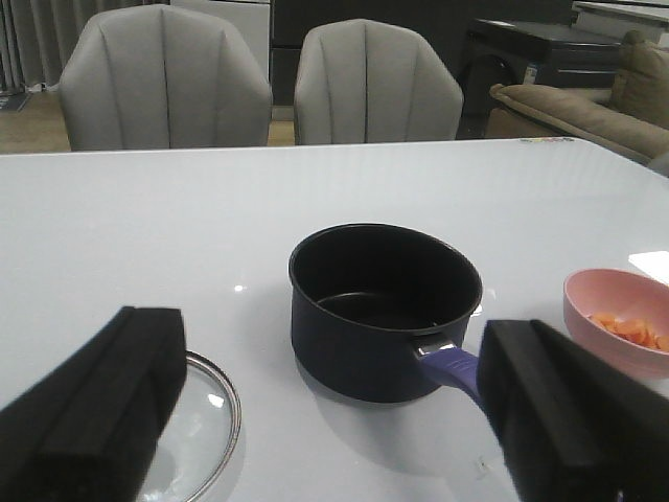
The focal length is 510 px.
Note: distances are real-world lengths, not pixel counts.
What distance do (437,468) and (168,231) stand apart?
0.43m

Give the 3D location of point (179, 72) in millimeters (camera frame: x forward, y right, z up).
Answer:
(1289, -390, 388)

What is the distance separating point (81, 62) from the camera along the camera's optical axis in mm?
1149

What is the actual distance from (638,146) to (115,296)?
1.44 m

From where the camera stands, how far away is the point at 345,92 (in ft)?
4.56

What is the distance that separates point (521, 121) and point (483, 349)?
1.85 meters

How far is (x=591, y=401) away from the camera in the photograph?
0.08 meters

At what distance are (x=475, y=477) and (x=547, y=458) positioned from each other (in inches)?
13.56

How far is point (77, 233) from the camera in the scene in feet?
2.07

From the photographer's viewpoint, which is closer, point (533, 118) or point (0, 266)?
point (0, 266)

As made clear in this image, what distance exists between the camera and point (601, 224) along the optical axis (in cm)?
77.5

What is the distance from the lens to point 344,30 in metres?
1.39

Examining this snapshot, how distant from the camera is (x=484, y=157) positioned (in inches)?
39.23

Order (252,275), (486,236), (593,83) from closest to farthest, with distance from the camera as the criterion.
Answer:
(252,275) < (486,236) < (593,83)

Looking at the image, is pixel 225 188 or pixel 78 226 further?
pixel 225 188

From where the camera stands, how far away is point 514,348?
0.09 m

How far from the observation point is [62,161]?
0.81 metres

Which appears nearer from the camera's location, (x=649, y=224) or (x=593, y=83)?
(x=649, y=224)

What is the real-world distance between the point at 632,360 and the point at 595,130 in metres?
1.30

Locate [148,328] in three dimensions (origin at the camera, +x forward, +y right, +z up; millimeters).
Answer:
(93, -34, -18)

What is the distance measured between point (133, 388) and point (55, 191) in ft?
2.43

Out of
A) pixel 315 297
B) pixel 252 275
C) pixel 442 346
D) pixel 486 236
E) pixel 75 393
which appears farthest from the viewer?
pixel 486 236

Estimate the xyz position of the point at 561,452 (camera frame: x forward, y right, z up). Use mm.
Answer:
(73, 32, -32)
